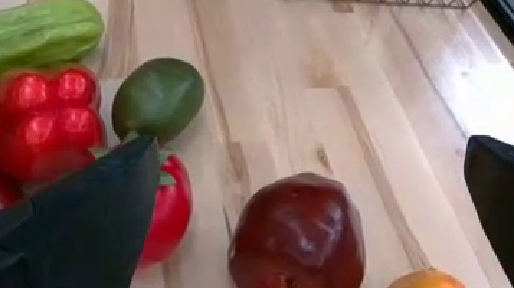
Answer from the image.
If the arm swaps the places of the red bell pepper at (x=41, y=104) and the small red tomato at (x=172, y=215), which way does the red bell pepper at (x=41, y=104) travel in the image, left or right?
right

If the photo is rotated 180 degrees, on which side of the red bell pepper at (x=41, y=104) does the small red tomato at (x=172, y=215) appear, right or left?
left

